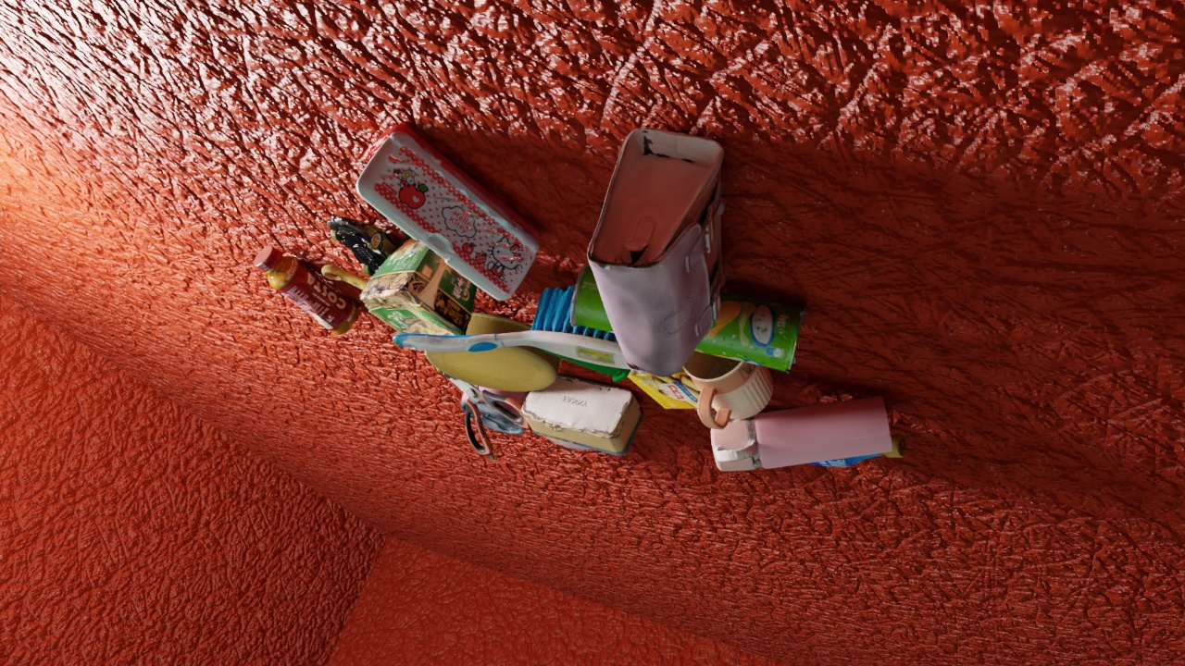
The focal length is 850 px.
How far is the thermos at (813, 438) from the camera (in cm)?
97.6
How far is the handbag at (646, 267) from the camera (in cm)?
76.1
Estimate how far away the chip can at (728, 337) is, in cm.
89.0
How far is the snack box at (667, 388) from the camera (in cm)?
110.2
